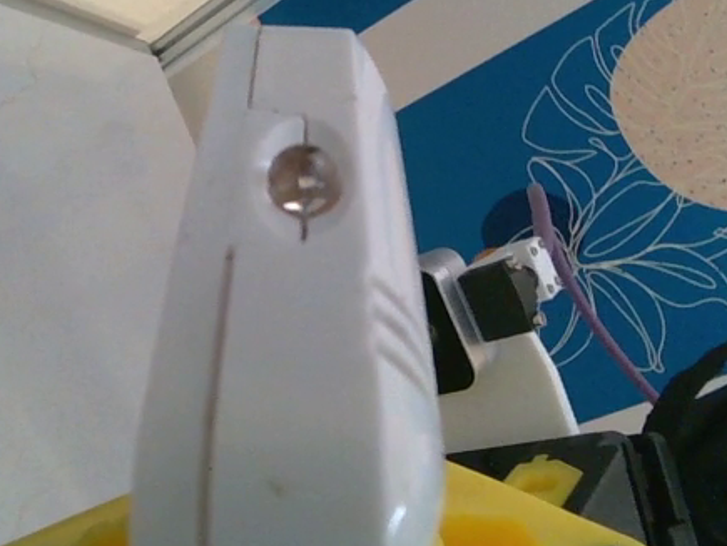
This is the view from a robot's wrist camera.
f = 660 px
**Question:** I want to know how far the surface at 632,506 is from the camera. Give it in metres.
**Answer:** About 0.159 meters.

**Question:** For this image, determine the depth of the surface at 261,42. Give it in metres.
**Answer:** About 0.065 meters.

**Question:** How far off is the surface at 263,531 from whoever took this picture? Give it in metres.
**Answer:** About 0.044 meters.

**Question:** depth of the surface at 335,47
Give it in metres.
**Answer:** About 0.066 meters.

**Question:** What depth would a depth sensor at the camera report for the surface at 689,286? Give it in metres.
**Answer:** About 0.725 meters.

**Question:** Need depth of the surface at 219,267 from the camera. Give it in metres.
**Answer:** About 0.052 meters.

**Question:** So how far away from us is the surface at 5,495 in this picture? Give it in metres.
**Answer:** About 0.401 meters.

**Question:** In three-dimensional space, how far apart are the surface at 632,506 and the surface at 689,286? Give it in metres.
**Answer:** About 0.632 meters.

